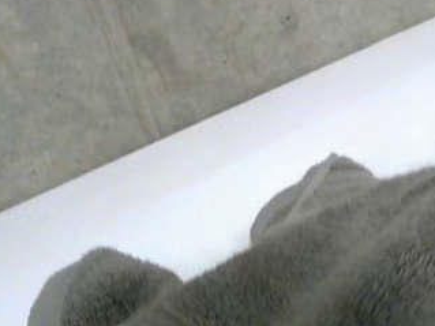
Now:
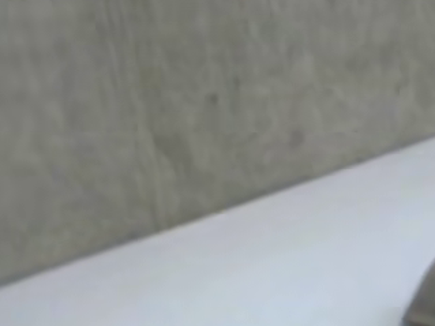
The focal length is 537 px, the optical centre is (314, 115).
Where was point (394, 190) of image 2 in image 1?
[404, 65]
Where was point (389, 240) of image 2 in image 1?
[410, 111]
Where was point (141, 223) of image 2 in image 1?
[130, 133]
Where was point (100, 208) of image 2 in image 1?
[81, 121]
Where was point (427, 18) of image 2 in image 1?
out of view
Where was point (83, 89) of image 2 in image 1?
out of view
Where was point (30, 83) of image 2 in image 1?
out of view
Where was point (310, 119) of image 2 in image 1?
[301, 2]
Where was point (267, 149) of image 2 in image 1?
[259, 39]
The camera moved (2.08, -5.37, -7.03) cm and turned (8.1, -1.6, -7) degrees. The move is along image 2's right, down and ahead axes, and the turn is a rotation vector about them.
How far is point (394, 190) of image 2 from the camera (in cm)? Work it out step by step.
Match in image 1: (404, 65)
Lens distortion: small
Corrected for the turn = (404, 65) rotated by (-8.1, 1.6, 7) degrees = (420, 153)
Parallax in y = 153 − 190 = -37 px
Pixels from centre = 153 − 115 = 38 px
Depth = (focal length × move down − pixels from centre × move ahead) ÷ parallax = (537 × (-5.37) − 38 × (-7.03)) ÷ (-37) = (-2883.69 − (-267.14)) ÷ (-37) = -2616.55 ÷ (-37) = 70.7 cm
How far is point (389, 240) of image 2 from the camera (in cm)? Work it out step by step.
Match in image 1: (410, 111)
Lens distortion: small
Corrected for the turn = (410, 111) rotated by (-8.1, 1.6, 7) degrees = (422, 200)
Parallax in y = 200 − 240 = -40 px
Pixels from centre = 200 − 115 = 85 px
Depth = (focal length × move down − pixels from centre × move ahead) ÷ parallax = (537 × (-5.37) − 85 × (-7.03)) ÷ (-40) = (-2883.69 − (-597.55)) ÷ (-40) = -2286.14 ÷ (-40) = 57.2 cm
